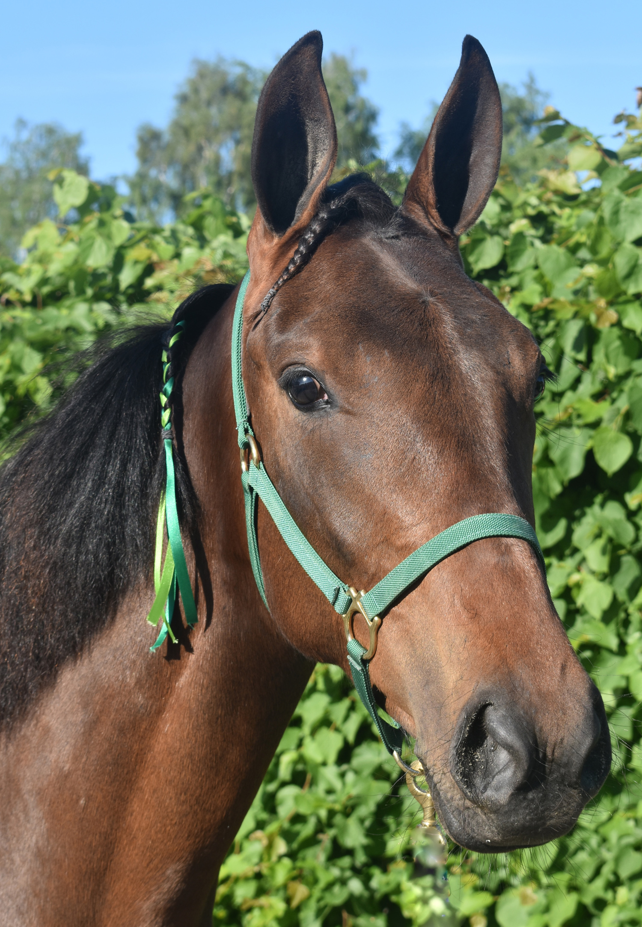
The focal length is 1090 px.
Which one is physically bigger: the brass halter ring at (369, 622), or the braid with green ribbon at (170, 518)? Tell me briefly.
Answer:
The braid with green ribbon.
